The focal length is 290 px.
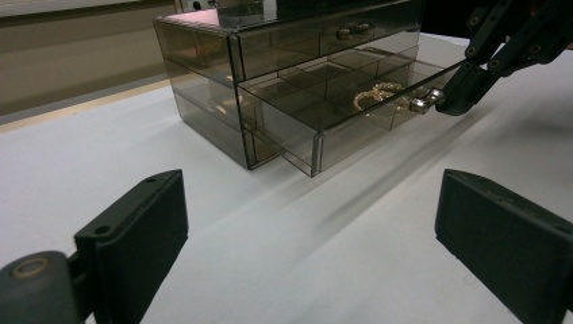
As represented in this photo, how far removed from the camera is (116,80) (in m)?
1.200

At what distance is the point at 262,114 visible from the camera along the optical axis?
217 mm

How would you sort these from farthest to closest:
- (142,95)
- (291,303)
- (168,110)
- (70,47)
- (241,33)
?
1. (70,47)
2. (142,95)
3. (168,110)
4. (241,33)
5. (291,303)

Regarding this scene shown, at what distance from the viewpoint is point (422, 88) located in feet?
0.716

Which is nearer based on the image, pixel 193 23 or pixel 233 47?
pixel 233 47

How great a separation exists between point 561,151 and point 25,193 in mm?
429

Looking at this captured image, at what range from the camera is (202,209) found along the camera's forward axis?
20.2 centimetres

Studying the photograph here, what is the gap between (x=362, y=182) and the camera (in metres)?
0.217

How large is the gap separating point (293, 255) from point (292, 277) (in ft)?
0.046

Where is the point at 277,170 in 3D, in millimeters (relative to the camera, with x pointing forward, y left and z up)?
(236, 6, -7)

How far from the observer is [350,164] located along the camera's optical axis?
238 millimetres

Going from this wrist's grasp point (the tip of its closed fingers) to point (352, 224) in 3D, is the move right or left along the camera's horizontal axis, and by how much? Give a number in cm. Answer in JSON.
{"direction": "right", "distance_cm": 3.1}

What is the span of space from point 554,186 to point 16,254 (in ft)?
1.156

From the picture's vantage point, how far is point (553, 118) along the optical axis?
28.0cm

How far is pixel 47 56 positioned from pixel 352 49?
4.061 ft

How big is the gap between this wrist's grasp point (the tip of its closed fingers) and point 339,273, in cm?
6.9

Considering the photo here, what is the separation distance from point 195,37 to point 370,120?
0.140 metres

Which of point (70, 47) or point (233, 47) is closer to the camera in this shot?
point (233, 47)

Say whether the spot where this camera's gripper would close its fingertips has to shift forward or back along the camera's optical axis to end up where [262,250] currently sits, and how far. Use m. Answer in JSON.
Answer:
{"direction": "forward", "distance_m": 0.057}

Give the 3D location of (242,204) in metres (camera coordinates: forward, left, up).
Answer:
(0.205, 0.030, -0.030)

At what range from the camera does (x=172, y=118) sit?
0.336 metres

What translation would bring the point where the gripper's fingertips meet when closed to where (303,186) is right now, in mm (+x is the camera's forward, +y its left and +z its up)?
(105, -3, -12)

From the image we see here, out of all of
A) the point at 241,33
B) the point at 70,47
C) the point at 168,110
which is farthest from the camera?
the point at 70,47

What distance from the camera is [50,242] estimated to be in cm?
18.4

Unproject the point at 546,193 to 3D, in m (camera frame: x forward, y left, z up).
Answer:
(0.194, -0.175, -0.022)

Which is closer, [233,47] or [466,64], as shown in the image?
[233,47]

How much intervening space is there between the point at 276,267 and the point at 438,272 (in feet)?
0.278
